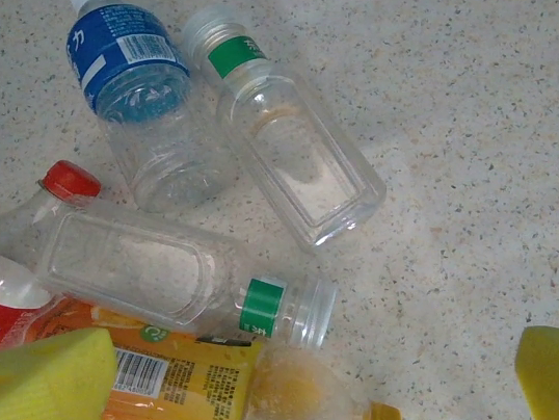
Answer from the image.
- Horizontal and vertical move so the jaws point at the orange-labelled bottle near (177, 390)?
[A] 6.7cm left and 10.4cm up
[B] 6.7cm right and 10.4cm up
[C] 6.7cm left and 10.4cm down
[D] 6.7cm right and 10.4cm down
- C
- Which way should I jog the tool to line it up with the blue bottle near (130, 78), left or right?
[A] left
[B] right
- A
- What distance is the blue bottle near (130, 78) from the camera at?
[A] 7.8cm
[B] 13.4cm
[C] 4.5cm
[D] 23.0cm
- D
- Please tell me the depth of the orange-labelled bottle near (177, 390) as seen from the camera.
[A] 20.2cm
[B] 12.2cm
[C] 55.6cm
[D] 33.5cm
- A
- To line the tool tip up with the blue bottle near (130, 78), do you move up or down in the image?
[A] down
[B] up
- B
